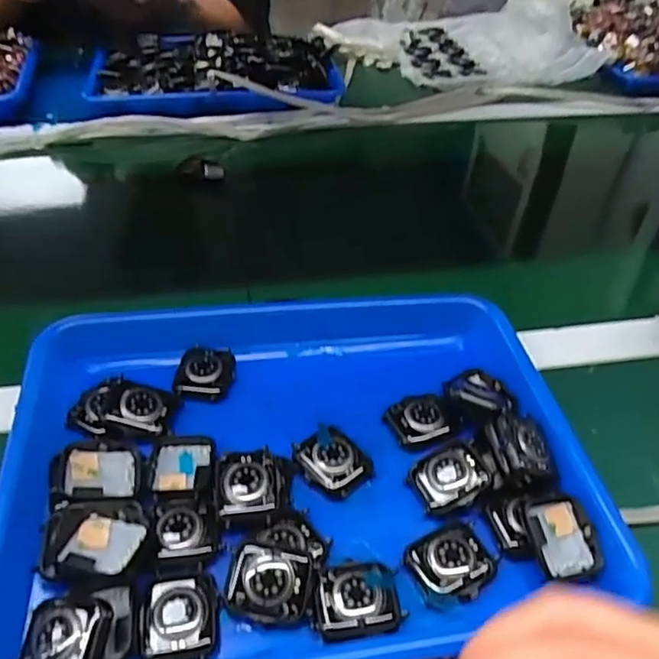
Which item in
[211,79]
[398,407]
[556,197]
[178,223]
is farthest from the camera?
[556,197]

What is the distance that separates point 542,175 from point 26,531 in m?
1.705

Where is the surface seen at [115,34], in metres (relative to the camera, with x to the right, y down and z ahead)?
(-0.336, -0.465, 0.954)

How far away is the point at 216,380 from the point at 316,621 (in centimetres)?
17.0

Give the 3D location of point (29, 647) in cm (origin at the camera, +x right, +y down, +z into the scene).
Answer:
(-14.1, 15.0, 28.5)

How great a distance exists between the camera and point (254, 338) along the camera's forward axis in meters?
0.440

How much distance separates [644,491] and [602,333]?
0.132 meters

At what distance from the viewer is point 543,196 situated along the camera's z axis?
1799 mm

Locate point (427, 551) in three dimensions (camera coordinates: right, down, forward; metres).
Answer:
(0.053, 0.119, 0.324)

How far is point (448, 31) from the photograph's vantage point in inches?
39.97

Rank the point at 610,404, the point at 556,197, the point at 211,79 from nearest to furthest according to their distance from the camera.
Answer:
the point at 610,404 → the point at 211,79 → the point at 556,197

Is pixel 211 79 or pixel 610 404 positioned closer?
pixel 610 404

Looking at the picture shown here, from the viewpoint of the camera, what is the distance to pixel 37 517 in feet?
1.073

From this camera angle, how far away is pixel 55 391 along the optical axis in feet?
1.241

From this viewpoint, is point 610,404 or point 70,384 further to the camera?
point 610,404

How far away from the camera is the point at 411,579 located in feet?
1.043

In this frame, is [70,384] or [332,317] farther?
[332,317]

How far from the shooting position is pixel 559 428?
1.227ft

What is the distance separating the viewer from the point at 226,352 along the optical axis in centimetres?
42.1

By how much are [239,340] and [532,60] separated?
0.755 m

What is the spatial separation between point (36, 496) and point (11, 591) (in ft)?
0.169

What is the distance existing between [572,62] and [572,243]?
1077 mm

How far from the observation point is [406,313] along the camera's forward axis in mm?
459
